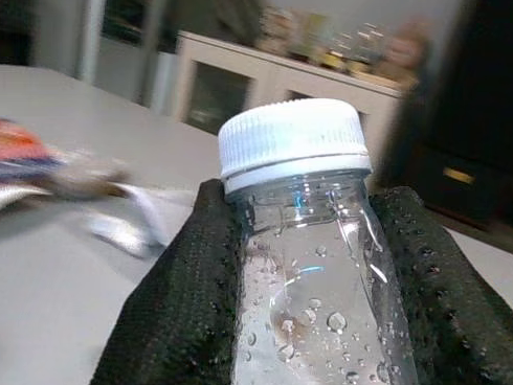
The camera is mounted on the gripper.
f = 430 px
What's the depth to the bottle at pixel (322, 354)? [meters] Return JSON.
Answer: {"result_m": 0.076}
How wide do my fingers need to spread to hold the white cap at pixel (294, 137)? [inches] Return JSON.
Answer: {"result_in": 0.6}
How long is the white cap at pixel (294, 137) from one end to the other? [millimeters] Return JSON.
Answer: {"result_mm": 30}
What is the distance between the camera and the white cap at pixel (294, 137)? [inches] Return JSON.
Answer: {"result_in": 3.2}
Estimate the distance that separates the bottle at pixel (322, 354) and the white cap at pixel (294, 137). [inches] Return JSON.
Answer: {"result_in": 1.6}
